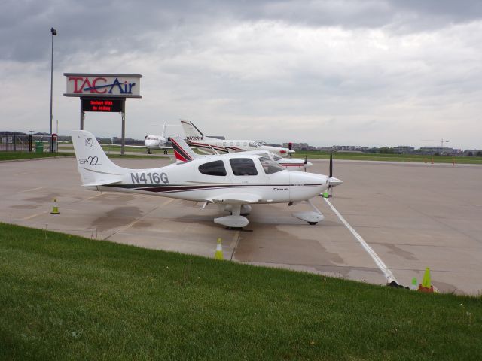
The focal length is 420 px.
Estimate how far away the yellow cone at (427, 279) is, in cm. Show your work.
Edges: (426, 267), (428, 288)
Real span ≈ 33.6 cm
Apparent span = √((428 − 426)² + (288 − 267)²) = 21 px
Distance = focal length × real span / apparent span = 420 × 33.6 / 21 = 672.0 cm
